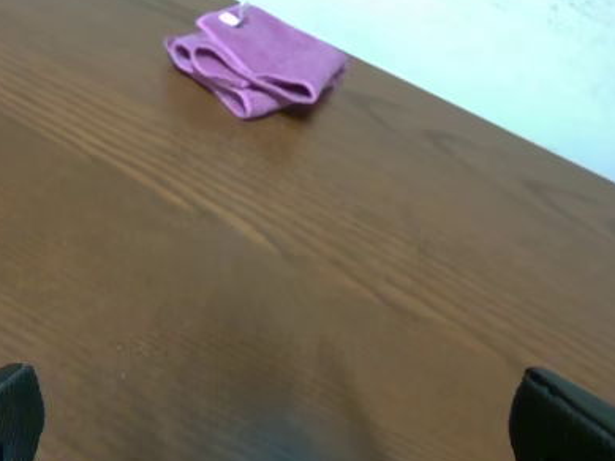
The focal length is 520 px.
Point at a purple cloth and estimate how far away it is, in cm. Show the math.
Position in the image: (266, 67)
Opposite edges: (193, 33), (318, 98)
Apparent span = sqrt((318 - 193)**2 + (98 - 33)**2) = 141 px
Real span ~ 11.9 cm
Depth = focal length * real span / apparent span = 520 * 11.9 / 141 = 43.9 cm
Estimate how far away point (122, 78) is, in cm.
41.3
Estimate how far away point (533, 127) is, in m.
0.600
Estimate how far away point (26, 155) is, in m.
0.319
